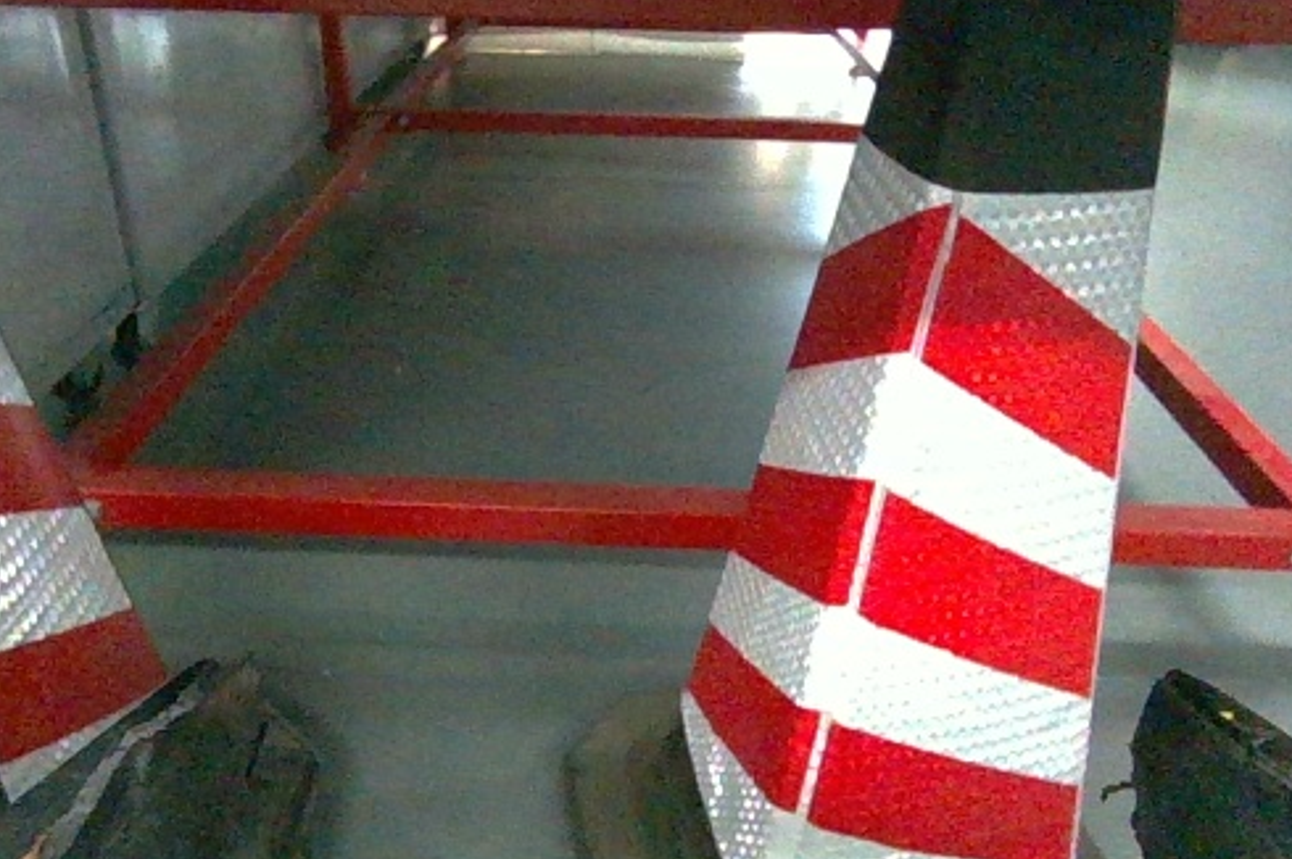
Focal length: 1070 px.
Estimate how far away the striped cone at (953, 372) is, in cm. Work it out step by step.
True size ≈ 15.9 cm
Edge pixels: (795, 353), (1124, 393)
Apparent size = √((1124 - 795)² + (393 - 353)²) = 331 px
Depth = focal length · true size / apparent size = 1070 · 15.9 / 331 = 51.4 cm
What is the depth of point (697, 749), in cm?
69.9
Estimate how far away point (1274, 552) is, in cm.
87.8
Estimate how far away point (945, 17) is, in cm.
43.8
